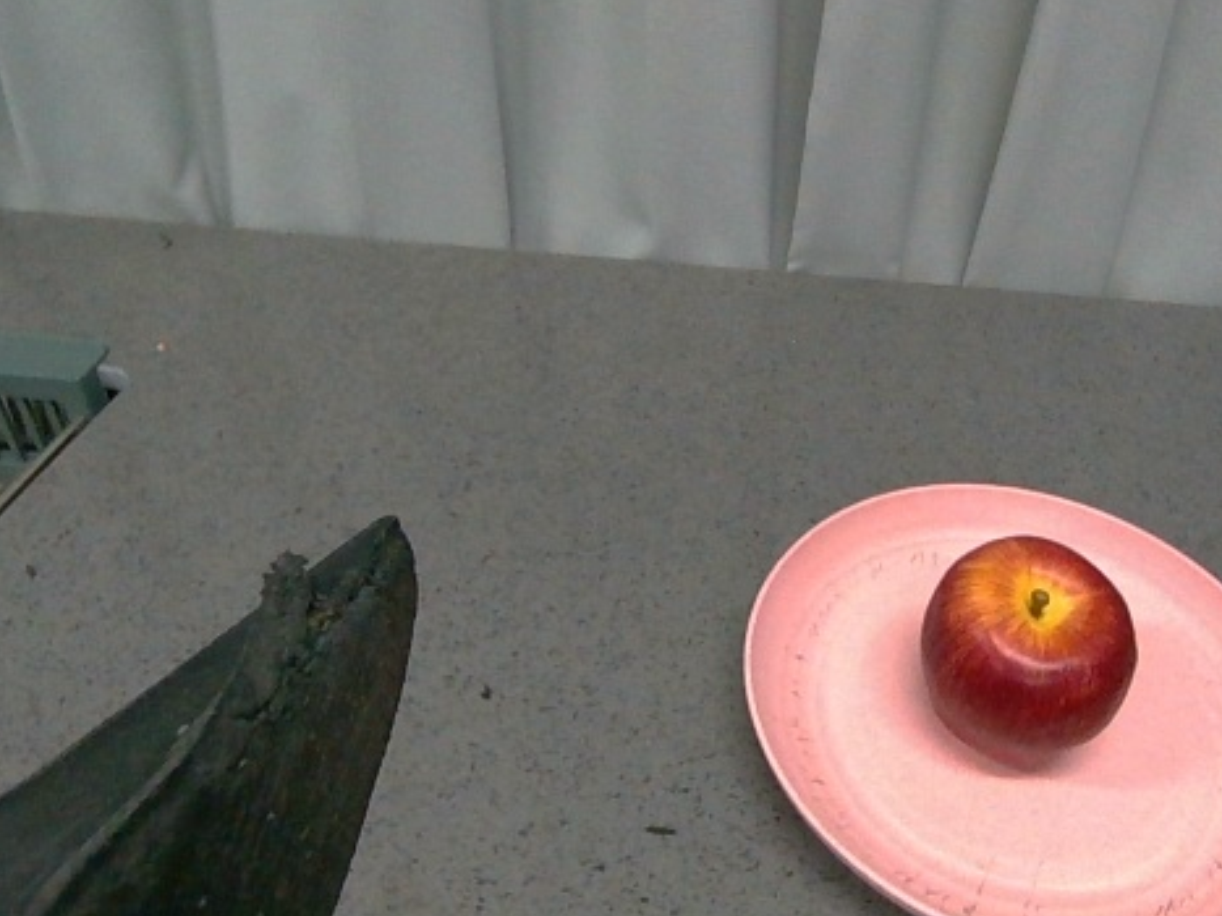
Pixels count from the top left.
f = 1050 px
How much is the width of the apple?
76mm
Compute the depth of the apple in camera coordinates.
378mm
